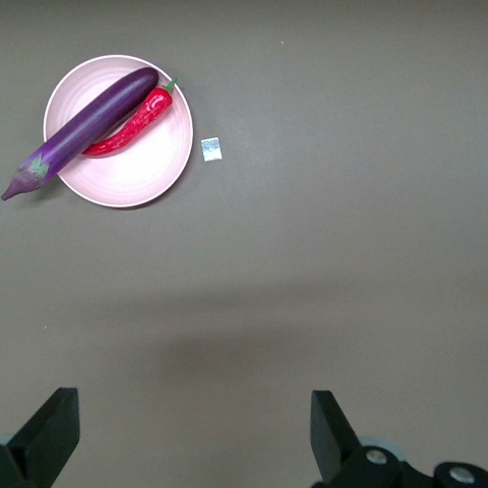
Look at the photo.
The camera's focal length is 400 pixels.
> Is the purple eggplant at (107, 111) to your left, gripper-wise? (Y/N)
Y.
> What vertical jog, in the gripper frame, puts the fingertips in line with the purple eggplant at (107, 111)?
Up by 20.7 cm.
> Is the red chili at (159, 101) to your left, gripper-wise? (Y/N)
Y.
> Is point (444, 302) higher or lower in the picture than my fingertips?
Higher.
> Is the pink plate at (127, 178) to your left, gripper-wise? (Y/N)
Y.
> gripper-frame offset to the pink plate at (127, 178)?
Left by 12.1 cm, up by 12.5 cm and forward by 39.6 cm.
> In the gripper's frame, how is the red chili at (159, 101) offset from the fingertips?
Left by 7.2 cm, up by 22.3 cm and forward by 37.1 cm.
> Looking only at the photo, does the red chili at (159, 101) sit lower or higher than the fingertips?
Higher.
